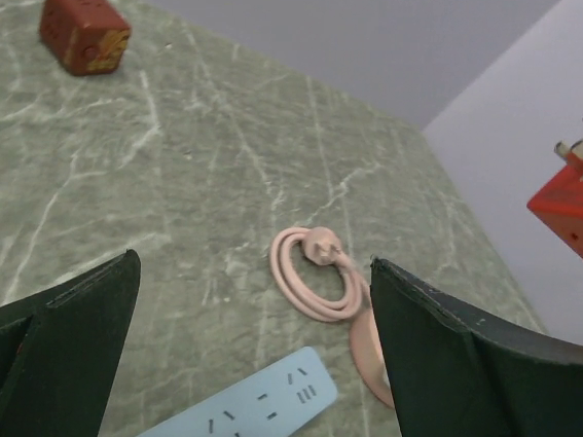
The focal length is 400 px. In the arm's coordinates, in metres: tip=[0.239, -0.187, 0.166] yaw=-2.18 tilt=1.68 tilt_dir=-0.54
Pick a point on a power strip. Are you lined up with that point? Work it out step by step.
Power strip: pixel (241, 423)
Spot straight below the gripper: (116, 402)
Error right in the picture ≈ 0.069 m
Error up in the picture ≈ -0.006 m
Picture right, in the arm's axes = (cos(yaw), sin(yaw)) = (cos(-2.18), sin(-2.18)) = (-0.572, -0.820)
Picture up, in the arm's axes = (-sin(yaw), cos(yaw)) = (0.820, -0.572)
Move = error right × picture right + error up × picture up = 0.069 × (-0.572, -0.820) + (-0.006) × (0.820, -0.572) = (-0.044, -0.053) m
Goal = tip + move = (0.239, -0.187) + (-0.044, -0.053) = (0.195, -0.240) m
Length of the move = √((-0.044)² + (-0.053)²) = 0.069 m
Lined up (within 0.02 m)? 0.069 ≥ 0.02, so no
